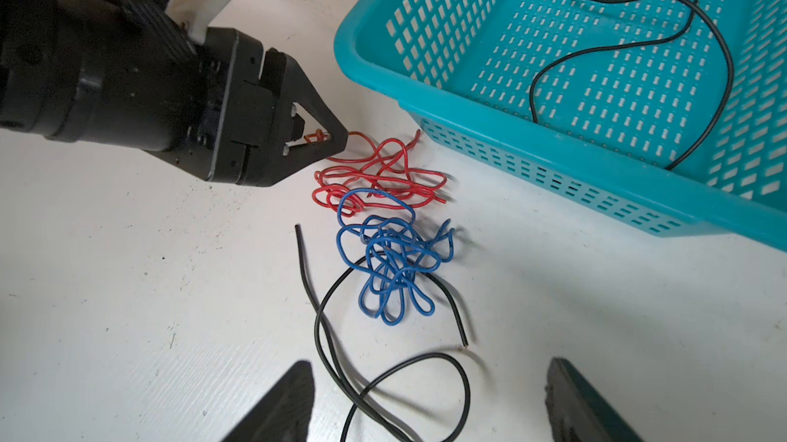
Query: How far from the camera would you say the teal basket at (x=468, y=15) is?
Result: Estimated at 28.2 cm.
Query: Is the teal basket on the gripper's right or left side?
Result: Right, that's it.
Query: If I want the jaws centered on the teal basket vertically in the wrist view, how far up or down do I go?
Result: Estimate: 9.4 cm up.
